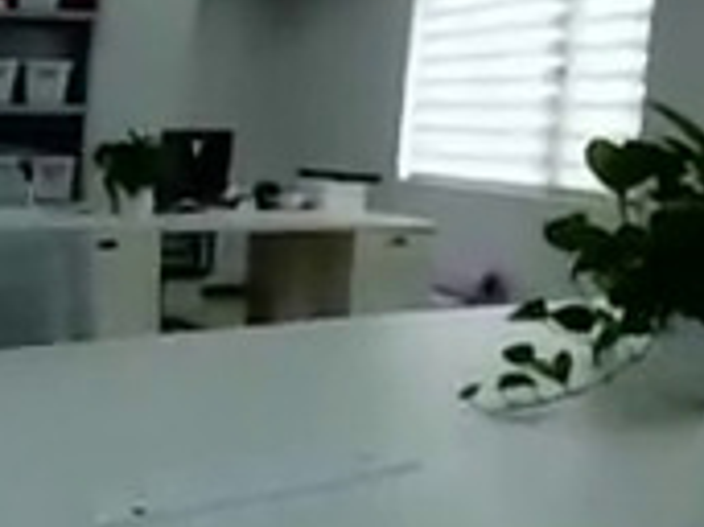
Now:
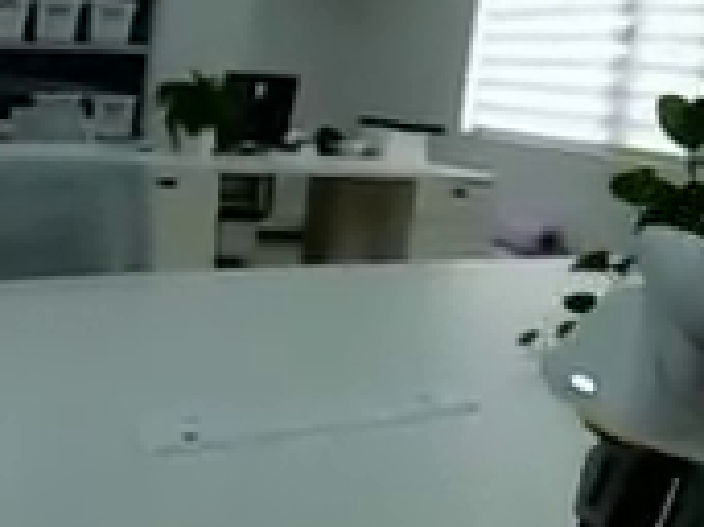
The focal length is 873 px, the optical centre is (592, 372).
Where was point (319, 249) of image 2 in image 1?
[262, 305]
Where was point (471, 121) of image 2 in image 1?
[407, 169]
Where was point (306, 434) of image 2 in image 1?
[254, 502]
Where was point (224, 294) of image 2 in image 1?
[171, 360]
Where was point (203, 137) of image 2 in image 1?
[142, 197]
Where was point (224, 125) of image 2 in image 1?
[162, 184]
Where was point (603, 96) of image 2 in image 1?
[537, 137]
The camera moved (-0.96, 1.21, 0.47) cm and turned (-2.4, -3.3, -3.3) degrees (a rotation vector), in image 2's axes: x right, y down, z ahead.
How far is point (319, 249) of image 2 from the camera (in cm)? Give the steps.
Match in image 1: (262, 305)
Lens distortion: too large to triangulate
Depth by eye ~ 353.0 cm
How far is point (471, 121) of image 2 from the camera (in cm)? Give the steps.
Match in image 1: (407, 169)
Lens distortion: too large to triangulate
Depth by eye ~ 457.7 cm
